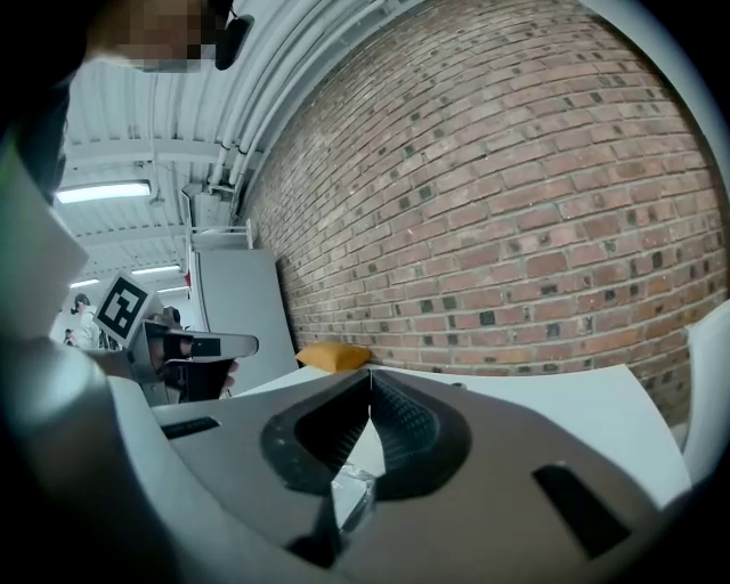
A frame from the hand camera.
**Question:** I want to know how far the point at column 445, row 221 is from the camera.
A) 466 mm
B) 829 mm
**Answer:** A

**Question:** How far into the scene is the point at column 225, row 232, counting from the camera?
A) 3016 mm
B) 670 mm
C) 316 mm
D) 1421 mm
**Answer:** D

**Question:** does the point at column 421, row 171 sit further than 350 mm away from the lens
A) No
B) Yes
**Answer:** B

